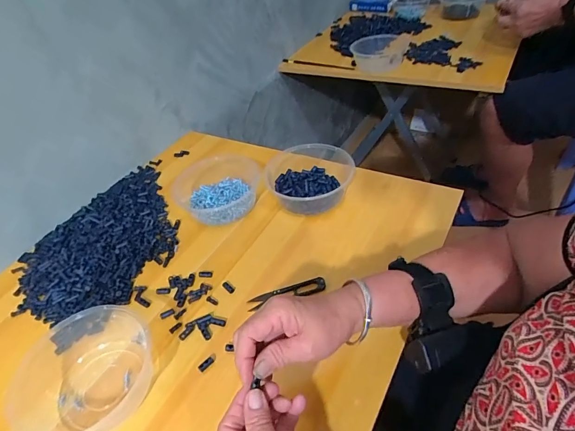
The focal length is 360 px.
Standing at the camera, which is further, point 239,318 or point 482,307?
point 239,318

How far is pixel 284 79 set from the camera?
99.8 centimetres

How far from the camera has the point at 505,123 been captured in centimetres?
79.5

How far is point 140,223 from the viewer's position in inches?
22.72

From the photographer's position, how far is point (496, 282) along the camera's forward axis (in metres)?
0.342

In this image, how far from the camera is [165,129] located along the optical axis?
2.415ft

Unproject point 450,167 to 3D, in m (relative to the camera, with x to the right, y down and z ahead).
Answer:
(0.555, -0.165, 1.233)

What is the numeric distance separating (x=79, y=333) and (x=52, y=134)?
1.004 ft

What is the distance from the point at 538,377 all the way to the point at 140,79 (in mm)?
693

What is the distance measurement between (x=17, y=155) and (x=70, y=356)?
1.002 feet

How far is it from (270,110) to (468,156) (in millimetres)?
681

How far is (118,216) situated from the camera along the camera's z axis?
0.594 meters

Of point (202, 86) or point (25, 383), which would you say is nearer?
point (25, 383)

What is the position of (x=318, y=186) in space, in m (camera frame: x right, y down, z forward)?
(0.051, -0.048, 0.588)

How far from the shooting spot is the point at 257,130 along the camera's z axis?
98.2 centimetres

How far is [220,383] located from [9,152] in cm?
44.7

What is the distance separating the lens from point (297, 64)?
0.932 meters

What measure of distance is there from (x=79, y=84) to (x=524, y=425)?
0.671 meters

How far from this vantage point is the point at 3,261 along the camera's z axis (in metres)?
0.559

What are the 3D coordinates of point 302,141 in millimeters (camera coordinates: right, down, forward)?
(44, -227, 1106)

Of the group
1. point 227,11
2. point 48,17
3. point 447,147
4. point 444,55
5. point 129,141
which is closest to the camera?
point 48,17

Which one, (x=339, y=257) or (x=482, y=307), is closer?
(x=482, y=307)

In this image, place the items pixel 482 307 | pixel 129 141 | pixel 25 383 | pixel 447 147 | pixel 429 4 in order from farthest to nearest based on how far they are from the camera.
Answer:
pixel 447 147 > pixel 429 4 > pixel 129 141 > pixel 25 383 > pixel 482 307
